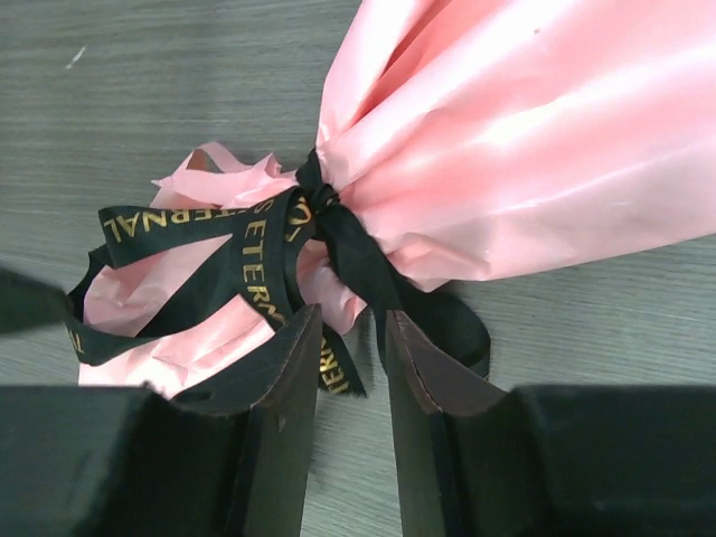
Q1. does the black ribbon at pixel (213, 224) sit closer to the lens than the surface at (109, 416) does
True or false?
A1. False

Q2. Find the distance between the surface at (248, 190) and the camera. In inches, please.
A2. 7.6 in

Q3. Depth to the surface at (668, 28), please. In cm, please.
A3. 13.1 cm

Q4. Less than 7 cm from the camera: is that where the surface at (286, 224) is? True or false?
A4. False

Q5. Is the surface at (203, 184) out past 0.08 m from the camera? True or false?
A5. True

